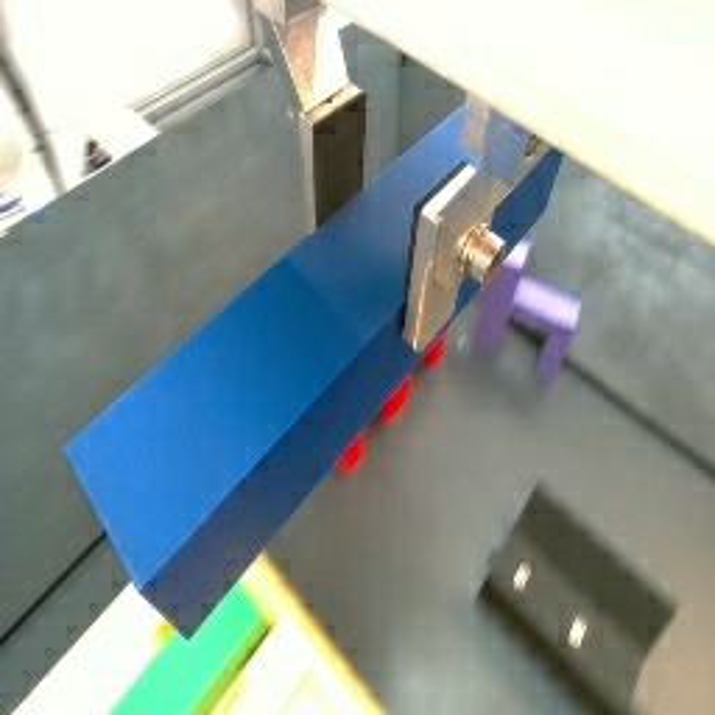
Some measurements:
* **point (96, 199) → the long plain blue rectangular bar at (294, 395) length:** 35.3 centimetres.
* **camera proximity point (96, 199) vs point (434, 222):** Point (434, 222).
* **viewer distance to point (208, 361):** 13.3 centimetres.
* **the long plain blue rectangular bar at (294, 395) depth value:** 12.8 centimetres.
